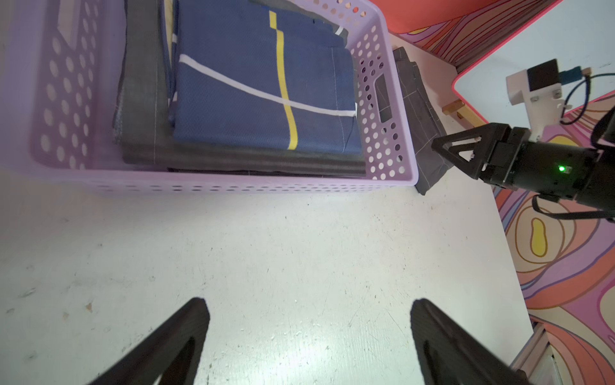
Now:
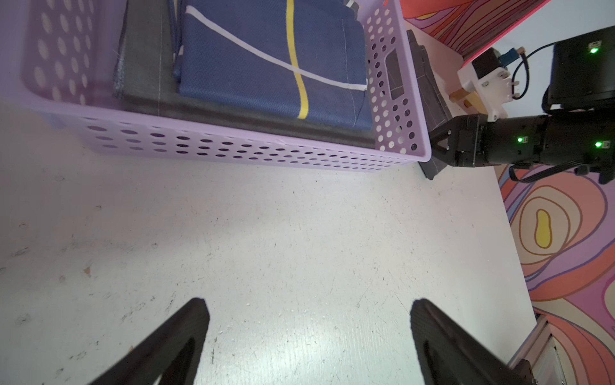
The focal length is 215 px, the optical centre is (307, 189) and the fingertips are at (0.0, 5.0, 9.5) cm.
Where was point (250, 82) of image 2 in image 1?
[241, 120]
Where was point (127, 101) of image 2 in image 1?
[125, 148]
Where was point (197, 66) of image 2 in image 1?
[190, 111]
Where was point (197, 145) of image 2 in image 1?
[190, 189]
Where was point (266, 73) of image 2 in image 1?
[257, 109]
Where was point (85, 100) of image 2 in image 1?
[87, 148]
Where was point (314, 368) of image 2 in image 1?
out of view
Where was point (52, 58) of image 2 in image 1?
[57, 122]
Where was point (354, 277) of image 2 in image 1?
[345, 296]
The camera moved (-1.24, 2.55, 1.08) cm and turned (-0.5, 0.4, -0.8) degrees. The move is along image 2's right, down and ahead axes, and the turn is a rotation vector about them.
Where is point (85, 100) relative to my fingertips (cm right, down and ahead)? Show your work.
Match in image 1: (87, 148)
Lens distortion: small, but non-square pixels can throw off triangulation
Depth ≈ 15.2 cm
Right of the camera ≈ -15.7 cm
Down from the camera ≈ -5.9 cm
From the fingertips = (right, down, depth) − fingertips = (-15.7, -5.9, 15.2) − (0.0, 5.0, 9.5) = (-15.7, -10.9, 5.7) cm
Between the fingers? no
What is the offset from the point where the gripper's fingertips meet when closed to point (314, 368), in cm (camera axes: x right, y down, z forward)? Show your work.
Match in image 1: out of view, so can't triangulate
Depth ≈ 21.9 cm
Right of the camera ≈ 0.7 cm
Down from the camera ≈ 17.1 cm
From the fingertips = (right, down, depth) − fingertips = (0.7, 17.1, 21.9) − (0.0, 5.0, 9.5) = (0.7, 12.1, 12.4) cm
Between the fingers? no
